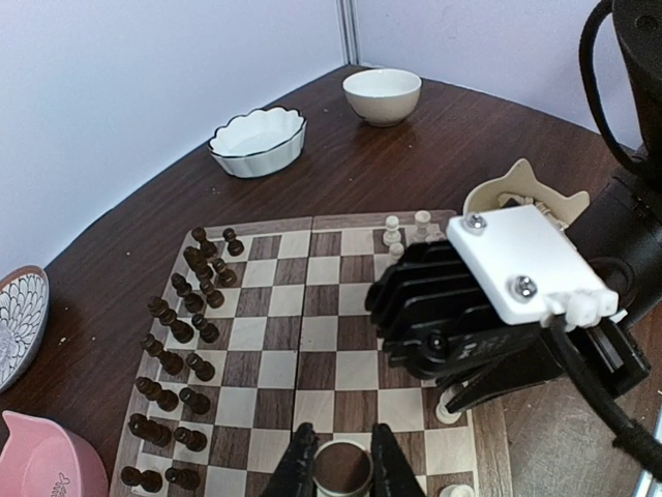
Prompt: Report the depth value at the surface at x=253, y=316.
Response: ~27.8 cm

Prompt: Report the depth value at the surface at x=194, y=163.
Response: ~50.9 cm

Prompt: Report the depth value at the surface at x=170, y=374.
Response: ~24.9 cm

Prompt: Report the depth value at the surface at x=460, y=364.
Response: ~8.8 cm

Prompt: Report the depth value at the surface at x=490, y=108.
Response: ~52.1 cm

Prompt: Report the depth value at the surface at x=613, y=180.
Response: ~12.2 cm

